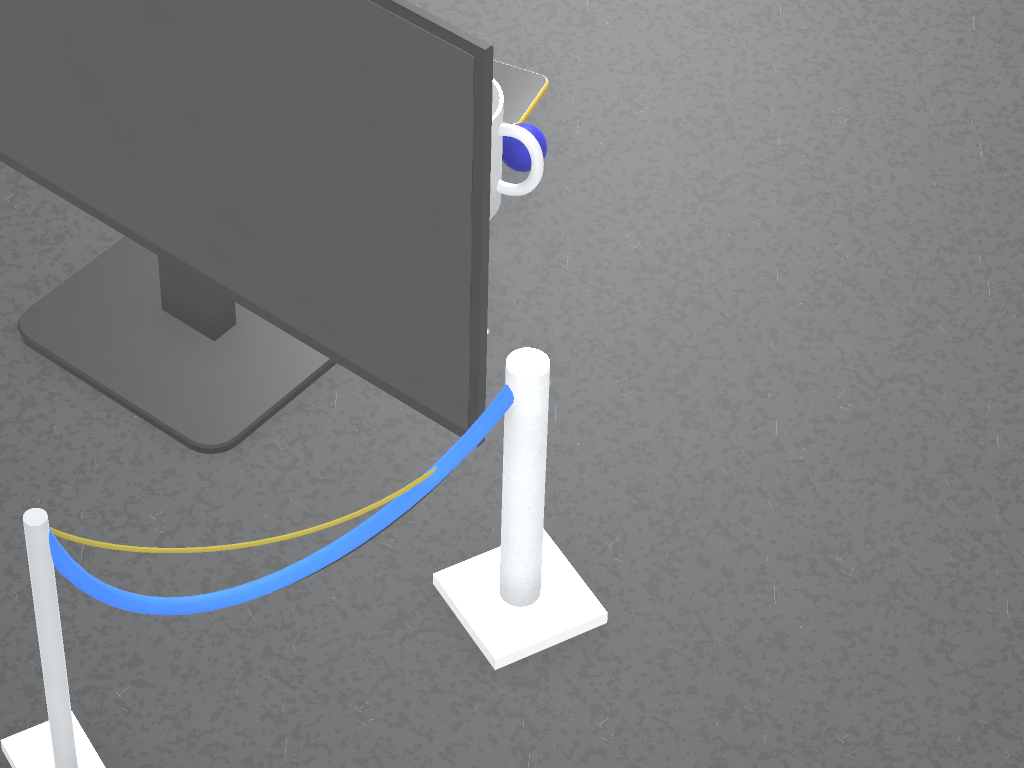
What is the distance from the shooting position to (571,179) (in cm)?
263.0

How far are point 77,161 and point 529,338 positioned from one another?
373 mm

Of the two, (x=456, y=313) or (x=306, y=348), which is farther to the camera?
(x=306, y=348)

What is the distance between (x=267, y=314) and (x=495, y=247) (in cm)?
25.7

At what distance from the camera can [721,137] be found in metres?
2.671

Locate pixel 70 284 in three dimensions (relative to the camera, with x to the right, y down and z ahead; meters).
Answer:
(-0.346, -0.078, 2.516)

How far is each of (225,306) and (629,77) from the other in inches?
18.01

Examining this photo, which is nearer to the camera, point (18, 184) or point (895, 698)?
point (895, 698)

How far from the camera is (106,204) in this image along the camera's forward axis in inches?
96.23

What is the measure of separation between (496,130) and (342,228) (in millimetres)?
308

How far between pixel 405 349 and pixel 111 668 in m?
0.306

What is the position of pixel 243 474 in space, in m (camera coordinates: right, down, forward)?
(-0.200, 0.067, 2.391)

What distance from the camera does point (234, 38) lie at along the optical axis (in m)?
2.214

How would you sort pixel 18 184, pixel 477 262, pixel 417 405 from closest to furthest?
pixel 477 262 → pixel 417 405 → pixel 18 184

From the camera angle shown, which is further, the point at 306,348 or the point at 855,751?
the point at 306,348

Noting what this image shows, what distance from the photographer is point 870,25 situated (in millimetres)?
2779

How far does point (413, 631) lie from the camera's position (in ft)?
7.503

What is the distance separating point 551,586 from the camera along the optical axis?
90.53 inches

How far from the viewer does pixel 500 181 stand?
2.581 meters

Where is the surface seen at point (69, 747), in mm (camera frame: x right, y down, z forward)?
(-294, 242, 2137)

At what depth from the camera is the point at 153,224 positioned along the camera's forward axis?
7.929 feet

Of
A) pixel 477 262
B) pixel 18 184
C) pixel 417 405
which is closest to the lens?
pixel 477 262

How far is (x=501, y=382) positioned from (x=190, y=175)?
0.297 meters
